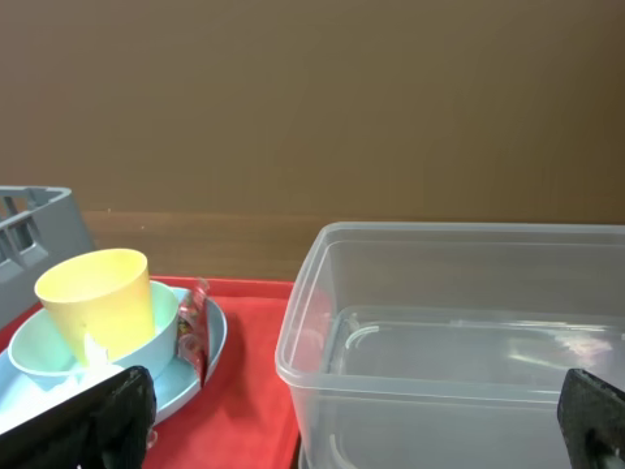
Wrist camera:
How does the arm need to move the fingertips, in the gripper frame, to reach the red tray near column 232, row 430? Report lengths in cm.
I'd say 8.8 cm left, 17.6 cm down and 13.8 cm forward.
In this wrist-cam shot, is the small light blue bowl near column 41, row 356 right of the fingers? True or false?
false
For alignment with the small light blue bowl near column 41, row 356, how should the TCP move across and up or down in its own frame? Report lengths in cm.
The in-plane displacement from the gripper axis to the small light blue bowl near column 41, row 356 amounts to 23.9 cm left and 14.3 cm down.
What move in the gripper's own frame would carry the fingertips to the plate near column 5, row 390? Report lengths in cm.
26.5 cm left, 16.6 cm down and 16.3 cm forward to reach the plate near column 5, row 390.
